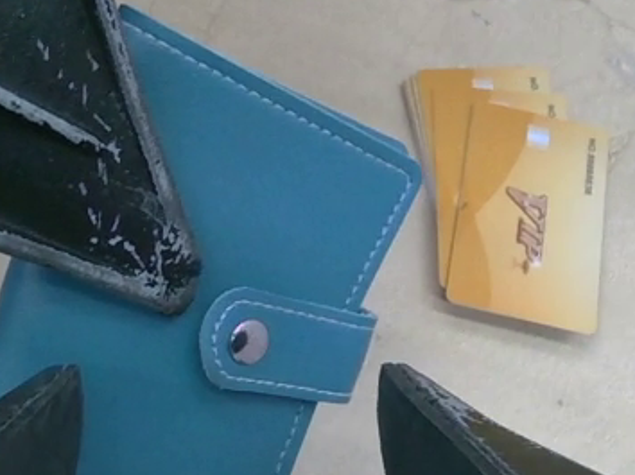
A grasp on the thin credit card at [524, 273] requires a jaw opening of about 5.4 cm.
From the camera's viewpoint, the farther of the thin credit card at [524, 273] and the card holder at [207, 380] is the thin credit card.
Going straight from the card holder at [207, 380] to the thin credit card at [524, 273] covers 16.0 cm.
